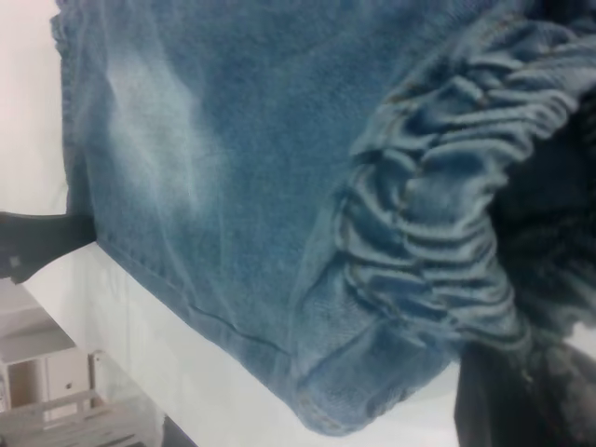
The distance from the camera to the surface at 593,399 comes out to 9.6 cm.
A string stretched from the surface at 171,354 to the surface at 584,378 would measure 36.0 cm.
Measured from the camera, the surface at 479,398 is 10.7 cm away.
Between the surface at 221,413 and the surface at 63,386, the lens is nearest to the surface at 221,413.
The z-distance from the camera to the surface at 171,354 is 42.7 cm.
In this image, the depth of the surface at 577,377 is roughly 10.4 cm.
The distance separating the surface at 593,399 and the surface at 479,398 is roughly 1.9 cm.
The z-distance from the camera to the surface at 584,378 is 10.4 cm.
